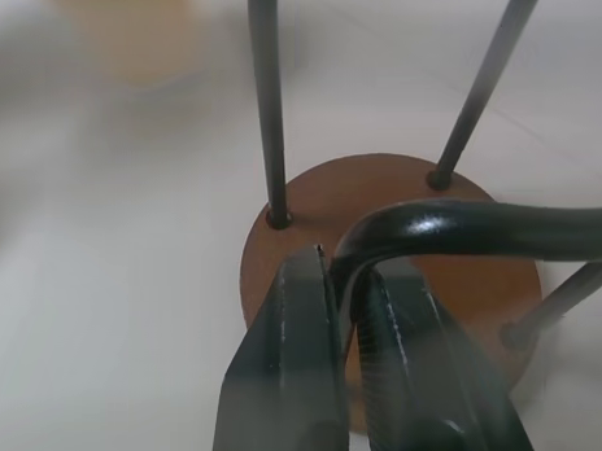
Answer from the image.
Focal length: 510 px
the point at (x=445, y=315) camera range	7.2 centimetres
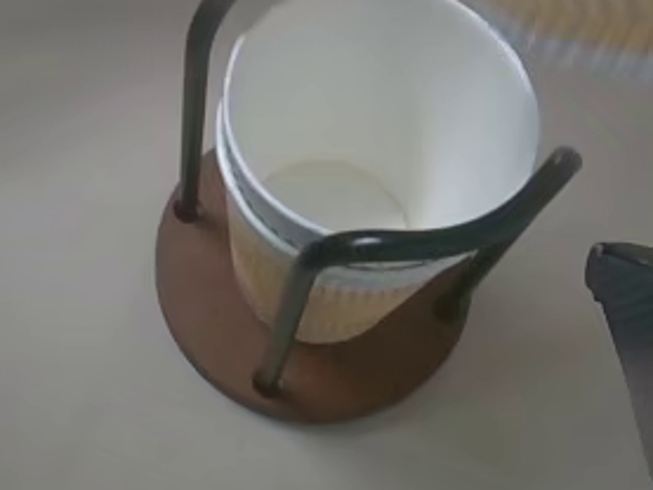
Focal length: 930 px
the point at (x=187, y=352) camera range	28.9 centimetres
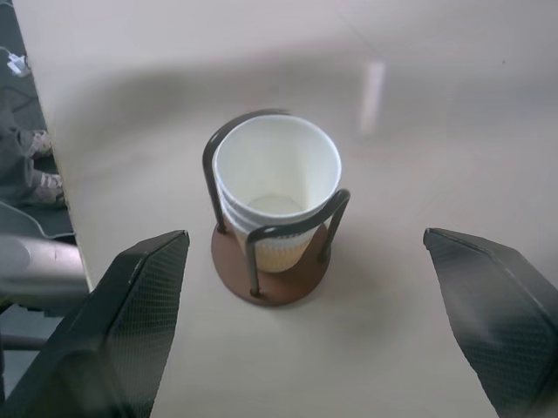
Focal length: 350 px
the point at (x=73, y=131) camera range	35.2 centimetres
